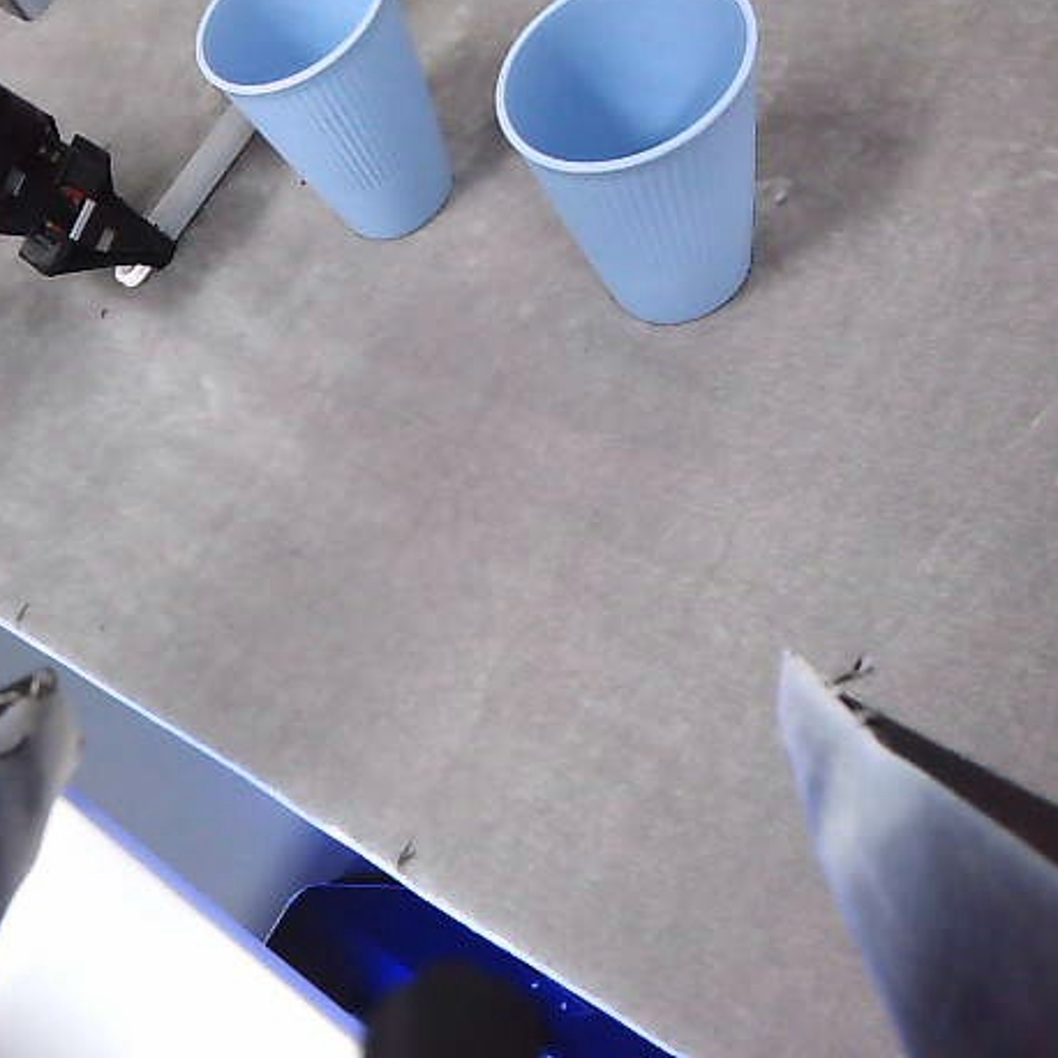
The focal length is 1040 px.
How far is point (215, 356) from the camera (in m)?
0.49
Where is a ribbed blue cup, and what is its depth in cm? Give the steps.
Position in the image: (303, 35)
Endpoints: (249, 120), (418, 64)
Apparent size = √((418 − 249)² + (120 − 64)²) = 178 px
True size ≈ 7.1 cm
Depth = focal length × true size / apparent size = 1040 × 7.1 / 178 = 41.5 cm
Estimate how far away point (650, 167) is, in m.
0.31
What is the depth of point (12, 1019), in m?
0.40
